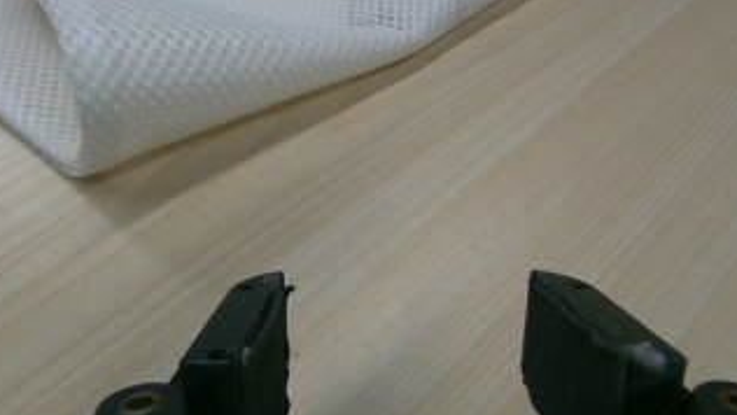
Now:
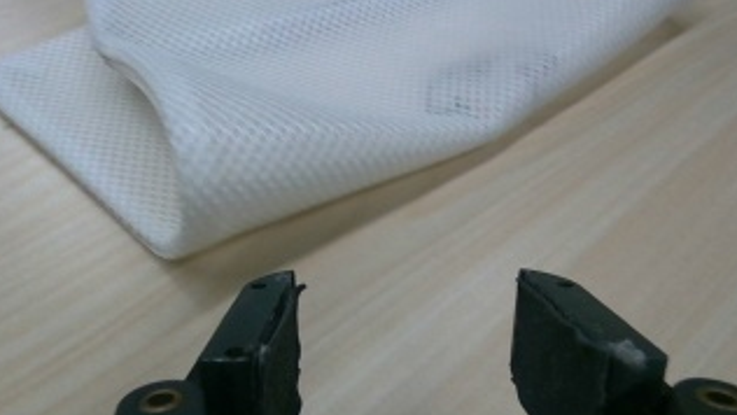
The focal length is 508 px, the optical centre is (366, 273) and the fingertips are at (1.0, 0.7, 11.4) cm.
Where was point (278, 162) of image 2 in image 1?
[182, 67]
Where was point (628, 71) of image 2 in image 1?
out of view
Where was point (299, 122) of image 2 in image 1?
[204, 26]
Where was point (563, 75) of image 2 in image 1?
out of view
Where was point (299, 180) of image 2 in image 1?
[207, 87]
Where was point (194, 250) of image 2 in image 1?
[105, 166]
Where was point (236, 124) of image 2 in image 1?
[133, 27]
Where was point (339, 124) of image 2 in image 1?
[247, 30]
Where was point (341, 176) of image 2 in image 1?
[254, 84]
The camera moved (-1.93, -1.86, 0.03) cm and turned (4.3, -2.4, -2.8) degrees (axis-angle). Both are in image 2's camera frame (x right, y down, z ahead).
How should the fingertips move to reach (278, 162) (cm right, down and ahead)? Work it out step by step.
Match in image 1: (182, 67)
Lens distortion: small
Corrected for the turn = (182, 67) rotated by (-4.3, 2.4, 2.8) degrees = (219, 105)
Shift in x = 219 - 278 = -59 px
Pixels from centre = 219 - 366 = -147 px
Depth = (focal length * move right - pixels from centre * move ahead) / shift = (508 * (-1.93) - (-147) * 0.03) / (-59) = (-980.44 - (-4.41)) / (-59) = -976.03 / (-59) = 16.5 cm
Right of the camera = (x - centre x) * depth / focal length = (278 - 366) * 16.5 / 508 = -2.9 cm
Down from the camera = (y - centre y) * depth / focal length = (162 - 273) * 16.5 / 508 = -3.6 cm
From the fingertips = (right, down, depth) - fingertips = (-2.9, -3.6, 16.5) - (1.0, 0.7, 11.4) = (-3.9, -4.3, 5.1) cm
Would the fingertips close on that exact spot? no
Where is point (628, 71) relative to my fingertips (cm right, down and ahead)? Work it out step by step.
Match in image 1: out of view, so can't triangulate
Estimated depth ~ 24.8 cm
Right of the camera ~ 12.9 cm
Down from the camera ~ -10.0 cm
From the fingertips = (right, down, depth) - fingertips = (12.9, -10.0, 24.8) - (1.0, 0.7, 11.4) = (11.9, -10.7, 13.4) cm
Would the fingertips close on that exact spot? no
